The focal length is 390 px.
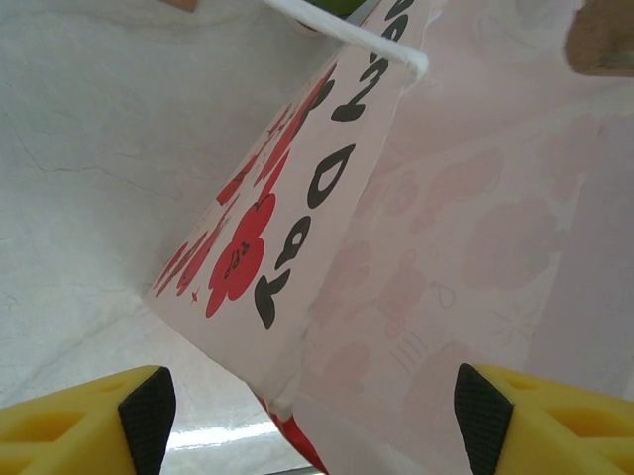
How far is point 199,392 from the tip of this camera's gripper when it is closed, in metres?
0.24

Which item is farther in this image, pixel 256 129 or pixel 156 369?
pixel 256 129

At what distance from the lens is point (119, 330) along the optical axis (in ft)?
0.92

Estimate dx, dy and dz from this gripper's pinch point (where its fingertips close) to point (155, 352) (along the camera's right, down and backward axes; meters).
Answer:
(-0.117, 0.050, -0.196)

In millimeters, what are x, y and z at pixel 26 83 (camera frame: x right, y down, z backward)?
(-199, -108, -269)

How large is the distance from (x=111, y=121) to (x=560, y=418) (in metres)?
0.32

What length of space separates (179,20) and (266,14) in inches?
3.23

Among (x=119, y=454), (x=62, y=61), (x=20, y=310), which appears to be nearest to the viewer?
(x=119, y=454)

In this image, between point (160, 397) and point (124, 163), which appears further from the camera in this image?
point (124, 163)

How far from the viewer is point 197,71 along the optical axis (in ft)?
1.06

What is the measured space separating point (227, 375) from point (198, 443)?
0.175 feet

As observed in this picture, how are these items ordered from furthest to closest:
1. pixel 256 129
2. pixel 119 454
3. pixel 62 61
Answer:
pixel 256 129
pixel 62 61
pixel 119 454

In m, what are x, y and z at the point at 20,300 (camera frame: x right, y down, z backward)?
(-0.193, 0.041, -0.255)

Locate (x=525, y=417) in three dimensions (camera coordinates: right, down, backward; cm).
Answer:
(3.6, 3.0, -6.5)

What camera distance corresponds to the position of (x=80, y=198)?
27.7 cm

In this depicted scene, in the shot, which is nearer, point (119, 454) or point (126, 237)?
point (119, 454)

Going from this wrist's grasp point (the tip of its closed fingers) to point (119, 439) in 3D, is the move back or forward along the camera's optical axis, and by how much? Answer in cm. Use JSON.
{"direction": "back", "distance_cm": 2.4}

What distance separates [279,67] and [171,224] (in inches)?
6.93

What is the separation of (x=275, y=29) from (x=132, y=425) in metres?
0.37

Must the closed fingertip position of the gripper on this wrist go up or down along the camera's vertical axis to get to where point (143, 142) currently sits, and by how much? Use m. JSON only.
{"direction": "up", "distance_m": 0.110}

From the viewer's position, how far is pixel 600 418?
6.7 cm

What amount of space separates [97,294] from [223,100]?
7.27 inches

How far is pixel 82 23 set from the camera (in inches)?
11.35

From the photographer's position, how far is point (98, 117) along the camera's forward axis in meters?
0.29

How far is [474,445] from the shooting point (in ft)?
0.28

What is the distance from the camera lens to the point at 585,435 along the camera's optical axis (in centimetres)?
6.8

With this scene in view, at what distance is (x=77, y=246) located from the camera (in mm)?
273
